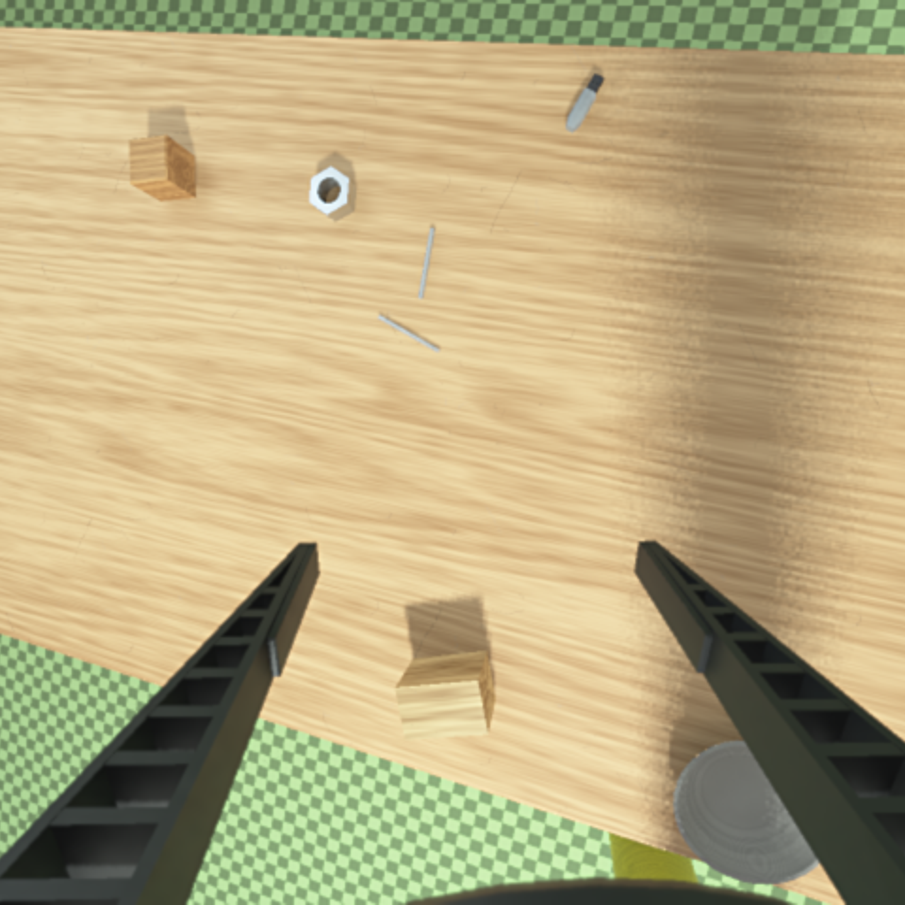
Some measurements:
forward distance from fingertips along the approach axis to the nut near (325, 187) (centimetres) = 36
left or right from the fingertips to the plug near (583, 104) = right
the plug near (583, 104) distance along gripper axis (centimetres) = 32
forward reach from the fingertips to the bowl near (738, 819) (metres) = 0.14
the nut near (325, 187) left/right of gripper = left
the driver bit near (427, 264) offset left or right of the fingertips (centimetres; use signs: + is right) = -2
